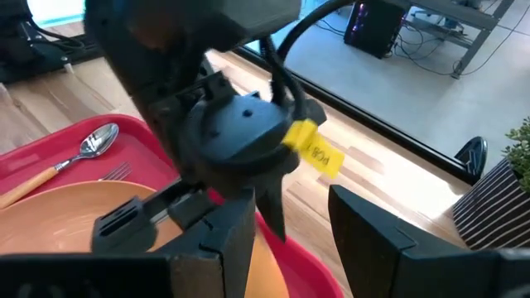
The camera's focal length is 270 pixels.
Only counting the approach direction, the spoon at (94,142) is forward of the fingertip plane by 0.278 m.
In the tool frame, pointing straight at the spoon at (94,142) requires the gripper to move down.
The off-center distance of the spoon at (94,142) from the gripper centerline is 0.272 m left.
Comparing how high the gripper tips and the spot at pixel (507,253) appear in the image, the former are higher.
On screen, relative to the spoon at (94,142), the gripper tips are lower.
